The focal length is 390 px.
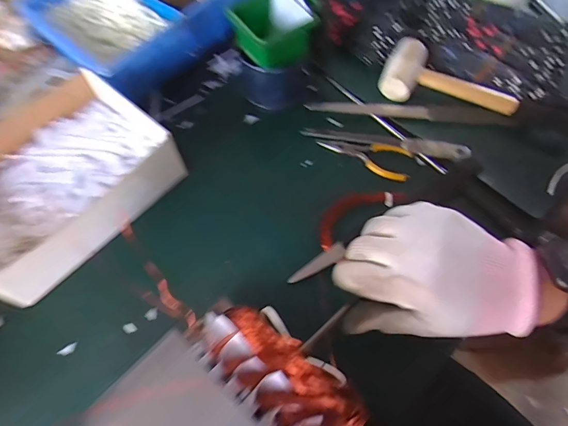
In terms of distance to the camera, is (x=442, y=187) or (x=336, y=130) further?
(x=336, y=130)

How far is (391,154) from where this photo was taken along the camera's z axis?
0.515 metres

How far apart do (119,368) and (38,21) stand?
474 millimetres

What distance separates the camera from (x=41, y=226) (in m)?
0.442

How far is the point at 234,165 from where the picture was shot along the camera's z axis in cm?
54.4

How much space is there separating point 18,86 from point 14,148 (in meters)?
0.179

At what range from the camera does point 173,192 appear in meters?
0.514

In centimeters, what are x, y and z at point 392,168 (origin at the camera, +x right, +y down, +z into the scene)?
(14.1, -5.8, 50.6)

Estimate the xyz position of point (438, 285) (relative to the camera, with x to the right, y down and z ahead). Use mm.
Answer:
(102, 48, 256)

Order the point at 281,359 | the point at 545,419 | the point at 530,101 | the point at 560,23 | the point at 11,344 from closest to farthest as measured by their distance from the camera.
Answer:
the point at 281,359, the point at 11,344, the point at 530,101, the point at 560,23, the point at 545,419

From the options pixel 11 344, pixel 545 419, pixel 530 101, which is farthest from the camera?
pixel 545 419

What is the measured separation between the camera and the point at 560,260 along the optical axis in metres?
0.273

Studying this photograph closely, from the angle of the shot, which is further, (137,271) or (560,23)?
(560,23)

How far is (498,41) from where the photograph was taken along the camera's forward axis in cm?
57.8

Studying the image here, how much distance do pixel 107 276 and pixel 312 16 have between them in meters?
0.395

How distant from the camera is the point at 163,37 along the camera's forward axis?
1.799 feet

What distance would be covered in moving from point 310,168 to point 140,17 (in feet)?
1.108

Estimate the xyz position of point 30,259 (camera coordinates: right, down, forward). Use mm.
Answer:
(-278, 51, 427)

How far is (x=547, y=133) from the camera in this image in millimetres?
525

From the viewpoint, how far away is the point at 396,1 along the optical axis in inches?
23.56

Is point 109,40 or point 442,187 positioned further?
point 109,40

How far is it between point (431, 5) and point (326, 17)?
0.177 metres

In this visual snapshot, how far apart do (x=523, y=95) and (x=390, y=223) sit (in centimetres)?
38.2
